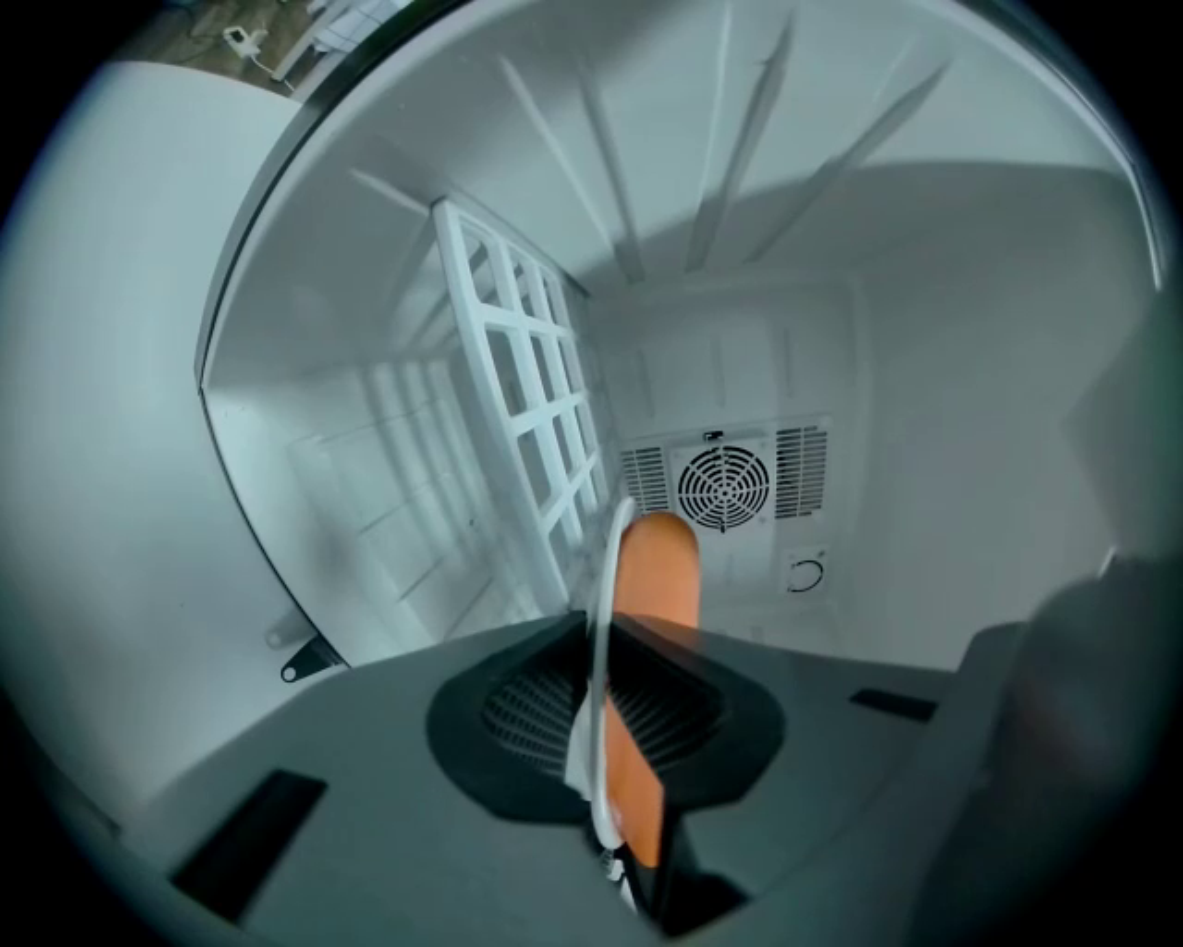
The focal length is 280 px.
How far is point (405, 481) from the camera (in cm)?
20.9
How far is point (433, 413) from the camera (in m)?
0.24
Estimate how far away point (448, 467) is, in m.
0.25
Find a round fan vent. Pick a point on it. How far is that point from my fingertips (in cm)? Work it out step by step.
Where the fingertips would meet: pixel (613, 602), depth ≈ 11.0 cm
Round fan vent: pixel (725, 481), depth ≈ 23.0 cm
Forward = object depth - fingertip depth = 23.0 - 11.0 = 12.0 cm
Right of the fingertips ≈ 10.7 cm
Down from the fingertips ≈ -4.6 cm
Distance = sqrt(forward^2 + right^2 + down^2) = sqrt(12.0^2 + 10.7^2 + (-4.6)^2) = 16.7 cm
